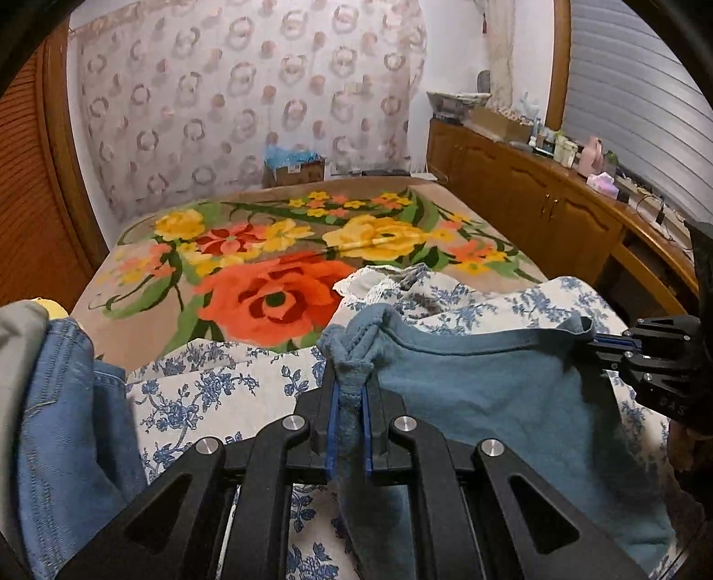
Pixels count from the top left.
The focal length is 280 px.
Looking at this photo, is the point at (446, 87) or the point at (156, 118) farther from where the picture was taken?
The point at (446, 87)
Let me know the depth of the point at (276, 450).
6.3 cm
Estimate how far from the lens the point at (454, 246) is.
86.5 cm
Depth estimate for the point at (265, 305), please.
59.7 cm
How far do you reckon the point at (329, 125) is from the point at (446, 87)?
90.5 cm
